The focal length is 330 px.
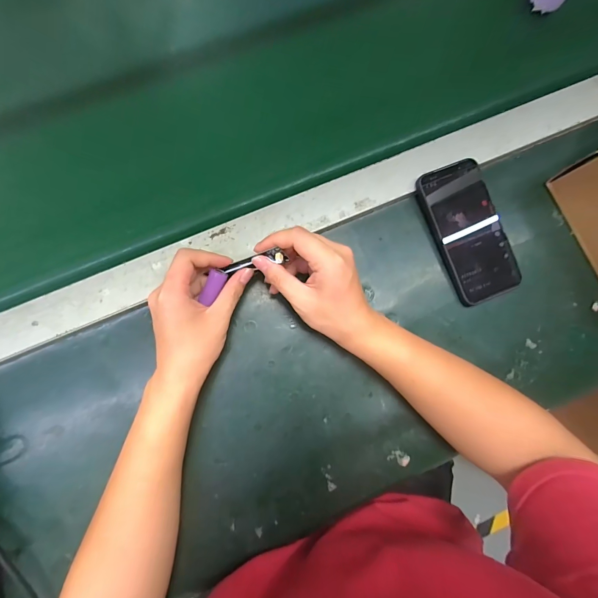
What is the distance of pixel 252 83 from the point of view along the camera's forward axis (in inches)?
17.30

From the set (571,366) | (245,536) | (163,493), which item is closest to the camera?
(163,493)

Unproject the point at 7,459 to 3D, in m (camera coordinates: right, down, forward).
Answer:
(-0.309, 0.170, 0.347)

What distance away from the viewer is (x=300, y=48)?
0.438 m

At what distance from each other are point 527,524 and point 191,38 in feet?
2.069

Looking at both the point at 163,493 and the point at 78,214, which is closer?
the point at 163,493

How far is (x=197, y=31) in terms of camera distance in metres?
0.419

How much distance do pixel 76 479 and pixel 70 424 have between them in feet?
0.188

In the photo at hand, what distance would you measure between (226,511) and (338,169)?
0.411 metres

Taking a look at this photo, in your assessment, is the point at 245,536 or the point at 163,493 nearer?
the point at 163,493

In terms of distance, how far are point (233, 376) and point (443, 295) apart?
0.263m

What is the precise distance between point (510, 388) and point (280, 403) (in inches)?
9.27

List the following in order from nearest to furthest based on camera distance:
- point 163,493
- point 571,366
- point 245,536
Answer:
point 163,493 → point 245,536 → point 571,366

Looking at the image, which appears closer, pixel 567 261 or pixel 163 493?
pixel 163 493

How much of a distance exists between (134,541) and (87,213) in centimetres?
34.3

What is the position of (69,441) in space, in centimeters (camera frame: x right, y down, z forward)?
(-24.6, 15.3, 35.3)

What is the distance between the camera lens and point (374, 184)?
389 millimetres

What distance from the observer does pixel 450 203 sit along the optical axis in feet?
1.269

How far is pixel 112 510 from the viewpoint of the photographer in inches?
11.63

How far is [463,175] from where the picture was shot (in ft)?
1.256

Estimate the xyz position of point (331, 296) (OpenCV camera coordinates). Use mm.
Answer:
(31, -3, 306)

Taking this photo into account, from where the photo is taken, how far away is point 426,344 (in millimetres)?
339

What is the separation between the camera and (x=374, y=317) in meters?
0.326
